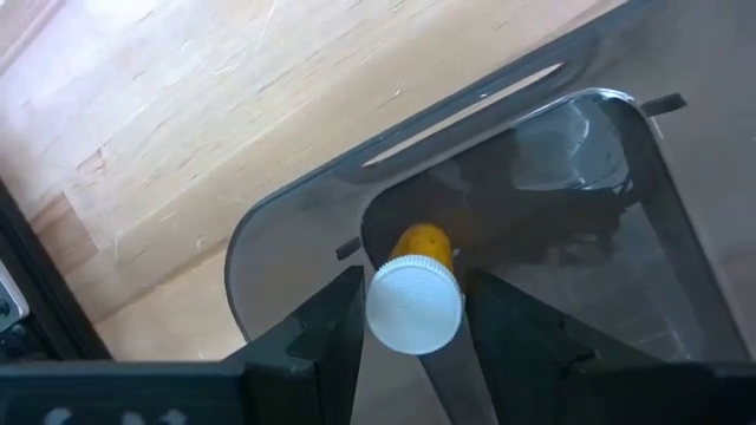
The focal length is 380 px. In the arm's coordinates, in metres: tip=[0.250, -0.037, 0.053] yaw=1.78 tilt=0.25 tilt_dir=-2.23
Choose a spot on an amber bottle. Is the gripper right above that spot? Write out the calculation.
Amber bottle: at (416, 294)
Going straight down, the gripper lands at: (416, 282)
Offset right in the picture ~ 0.001 m
Offset up in the picture ~ 0.000 m
Picture right, in the arm's axes = (cos(yaw), sin(yaw)) = (cos(1.78), sin(1.78)) = (-0.208, 0.978)
Picture up, in the arm's axes = (-sin(yaw), cos(yaw)) = (-0.978, -0.208)
Move = offset right * picture right + offset up * picture up = 0.001 * (-0.208, 0.978) + 0.000 * (-0.978, -0.208) = (0.000, 0.001) m
New position = tip + move = (0.250, -0.037) + (0.000, 0.001) = (0.250, -0.036) m
Distance to move = sqrt(0.000**2 + 0.001**2) = 0.001 m
Lined up (within 0.02 m)? 0.001 < 0.02, so yes
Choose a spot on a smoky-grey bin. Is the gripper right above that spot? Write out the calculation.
Smoky-grey bin: at (614, 213)
Going straight down, the gripper lands at: (416, 282)
Offset right in the picture ~ 0.072 m
Offset up in the picture ~ 0.013 m
Picture right, in the arm's axes = (cos(yaw), sin(yaw)) = (cos(1.78), sin(1.78)) = (-0.208, 0.978)
Picture up, in the arm's axes = (-sin(yaw), cos(yaw)) = (-0.978, -0.208)
Move = offset right * picture right + offset up * picture up = 0.072 * (-0.208, 0.978) + 0.013 * (-0.978, -0.208) = (-0.028, 0.068) m
New position = tip + move = (0.250, -0.037) + (-0.028, 0.068) = (0.222, 0.031) m
Distance to move = sqrt((-0.028)**2 + 0.068**2) = 0.074 m
Lined up (within 0.02 m)? 0.074 >= 0.02, so no
